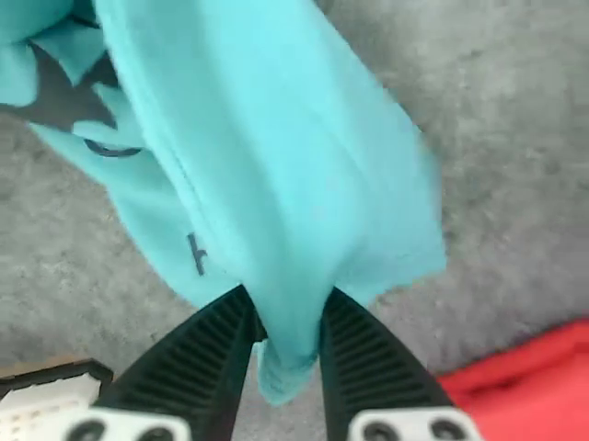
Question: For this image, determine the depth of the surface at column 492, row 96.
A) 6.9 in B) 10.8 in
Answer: A)

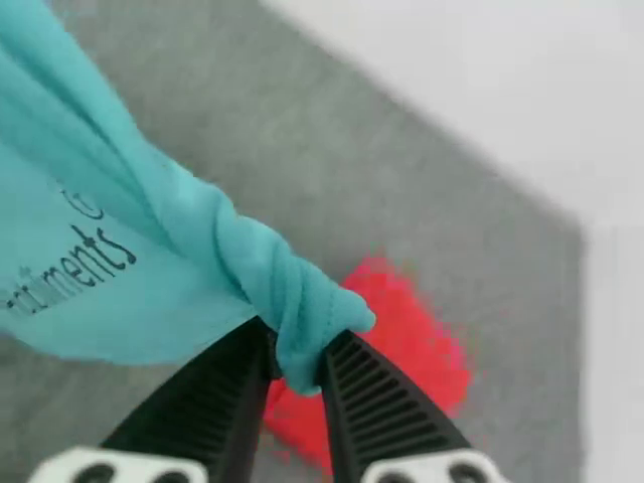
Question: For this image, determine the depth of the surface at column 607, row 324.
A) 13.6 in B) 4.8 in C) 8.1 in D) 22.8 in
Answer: D)

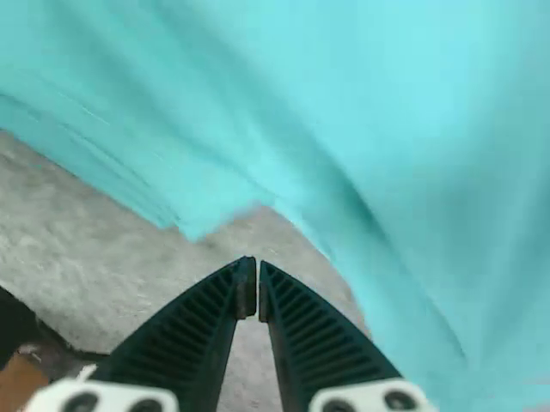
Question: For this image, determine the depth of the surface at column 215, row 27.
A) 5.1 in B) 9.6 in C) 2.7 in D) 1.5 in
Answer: A)

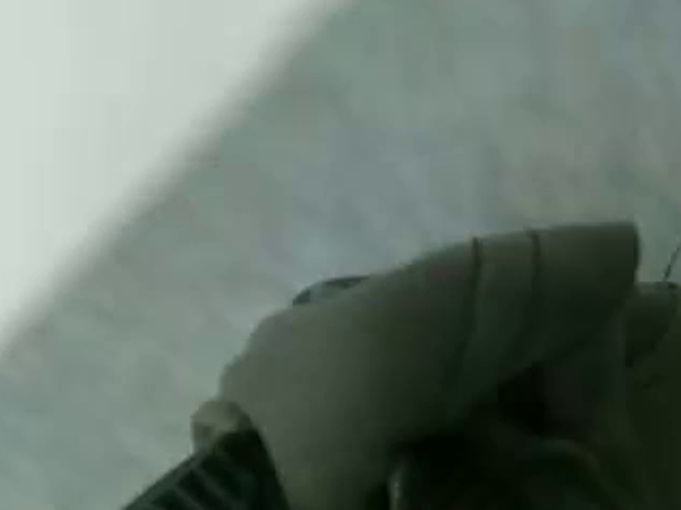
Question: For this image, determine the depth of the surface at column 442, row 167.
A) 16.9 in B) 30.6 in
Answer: A)

